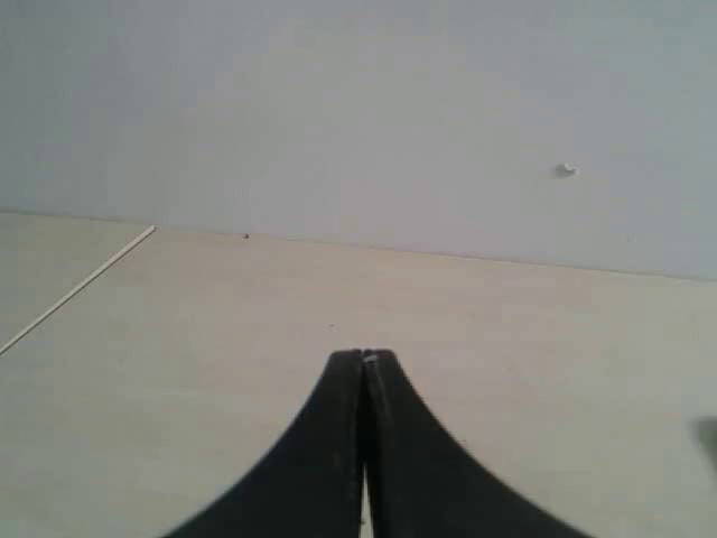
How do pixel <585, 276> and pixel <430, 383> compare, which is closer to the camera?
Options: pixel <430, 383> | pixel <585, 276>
pixel <430, 383>
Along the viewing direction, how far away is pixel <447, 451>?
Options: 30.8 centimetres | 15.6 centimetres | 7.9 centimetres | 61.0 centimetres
7.9 centimetres
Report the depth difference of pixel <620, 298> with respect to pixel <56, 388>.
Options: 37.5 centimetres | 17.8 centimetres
17.8 centimetres
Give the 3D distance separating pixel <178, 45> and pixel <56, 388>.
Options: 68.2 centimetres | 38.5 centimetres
38.5 centimetres
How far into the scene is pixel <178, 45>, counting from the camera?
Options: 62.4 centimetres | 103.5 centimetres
62.4 centimetres
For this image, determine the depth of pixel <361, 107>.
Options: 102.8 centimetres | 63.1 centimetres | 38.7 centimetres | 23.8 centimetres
63.1 centimetres
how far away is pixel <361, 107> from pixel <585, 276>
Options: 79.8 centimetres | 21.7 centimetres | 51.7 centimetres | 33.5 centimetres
33.5 centimetres
